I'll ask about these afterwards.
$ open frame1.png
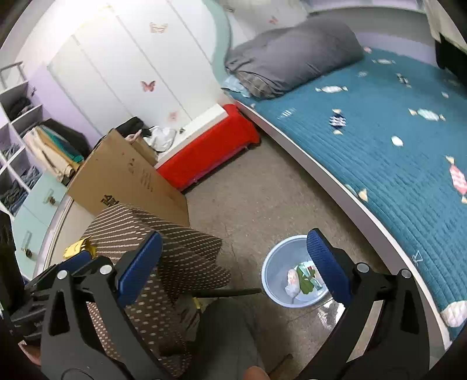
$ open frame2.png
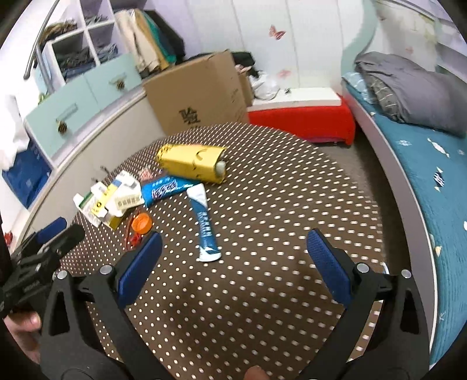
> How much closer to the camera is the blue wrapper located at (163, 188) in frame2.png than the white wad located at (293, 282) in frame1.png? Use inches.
15.5
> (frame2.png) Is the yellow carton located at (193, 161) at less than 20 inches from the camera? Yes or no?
Yes.
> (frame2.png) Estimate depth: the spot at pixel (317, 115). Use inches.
43.2
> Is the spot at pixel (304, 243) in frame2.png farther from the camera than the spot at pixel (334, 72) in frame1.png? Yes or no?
No.
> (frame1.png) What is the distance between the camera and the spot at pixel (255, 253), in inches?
35.0
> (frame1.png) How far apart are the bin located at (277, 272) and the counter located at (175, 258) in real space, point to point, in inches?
19.8
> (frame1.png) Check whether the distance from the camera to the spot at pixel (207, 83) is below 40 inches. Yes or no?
No.
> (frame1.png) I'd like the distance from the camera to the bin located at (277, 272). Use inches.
25.0
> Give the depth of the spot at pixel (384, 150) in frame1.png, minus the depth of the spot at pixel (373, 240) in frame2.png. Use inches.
10.1
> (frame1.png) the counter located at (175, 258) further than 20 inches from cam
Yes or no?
No.
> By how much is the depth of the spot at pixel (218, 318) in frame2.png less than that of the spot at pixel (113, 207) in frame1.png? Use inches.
9.8
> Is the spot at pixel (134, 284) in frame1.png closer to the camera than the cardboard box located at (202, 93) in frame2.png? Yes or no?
Yes.
